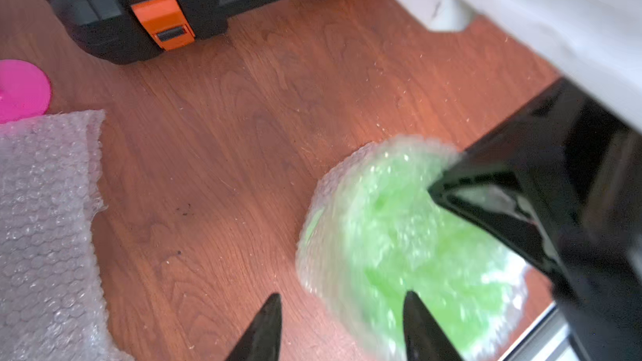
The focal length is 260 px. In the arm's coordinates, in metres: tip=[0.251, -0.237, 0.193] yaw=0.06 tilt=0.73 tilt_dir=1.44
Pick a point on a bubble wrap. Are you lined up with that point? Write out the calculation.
Bubble wrap: pixel (41, 315)
Where the gripper would land if it went straight down: (316, 248)
Offset right in the image ≈ -0.228 m
Offset up in the image ≈ -0.045 m
Image right, in the arm's axes = (cos(yaw), sin(yaw)) = (cos(0.06), sin(0.06)) = (0.998, 0.060)
Image up, in the arm's axes = (-sin(yaw), cos(yaw)) = (-0.060, 0.998)
Move = offset right * image right + offset up * image up = -0.228 * (0.998, 0.060) + (-0.045) * (-0.060, 0.998) = (-0.225, -0.059) m
Target = tip + move = (0.251, -0.237) + (-0.225, -0.059) = (0.026, -0.296) m
Distance to move = sqrt((-0.225)^2 + (-0.059)^2) = 0.233 m
Lined up (within 0.02 m)? 0.233 >= 0.02, so no
